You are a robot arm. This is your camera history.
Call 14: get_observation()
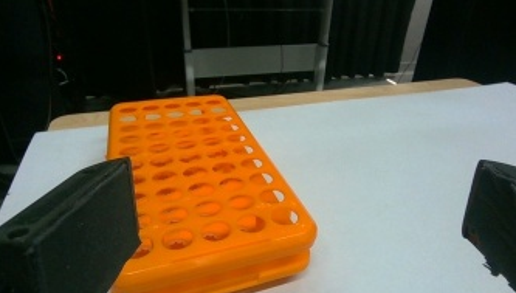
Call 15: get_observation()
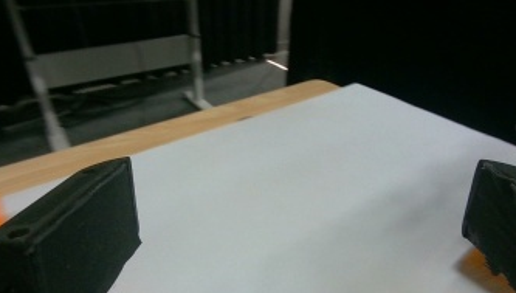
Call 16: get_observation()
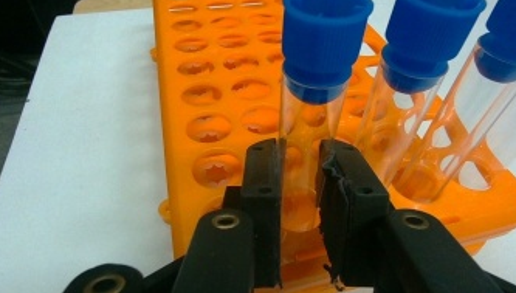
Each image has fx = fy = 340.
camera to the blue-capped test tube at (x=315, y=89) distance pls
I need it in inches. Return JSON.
{"estimate_in": 2.6}
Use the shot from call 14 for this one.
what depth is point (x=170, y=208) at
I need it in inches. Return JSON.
{"estimate_in": 8.6}
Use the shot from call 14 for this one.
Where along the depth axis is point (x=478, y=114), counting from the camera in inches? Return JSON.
{"estimate_in": 19.8}
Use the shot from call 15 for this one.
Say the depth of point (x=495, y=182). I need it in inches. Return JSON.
{"estimate_in": 2.9}
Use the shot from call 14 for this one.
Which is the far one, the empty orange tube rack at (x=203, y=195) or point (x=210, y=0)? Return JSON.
{"estimate": "point (x=210, y=0)"}
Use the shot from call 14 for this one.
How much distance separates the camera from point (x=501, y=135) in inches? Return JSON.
{"estimate_in": 17.4}
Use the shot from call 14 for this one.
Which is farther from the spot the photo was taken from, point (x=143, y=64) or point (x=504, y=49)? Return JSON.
{"estimate": "point (x=143, y=64)"}
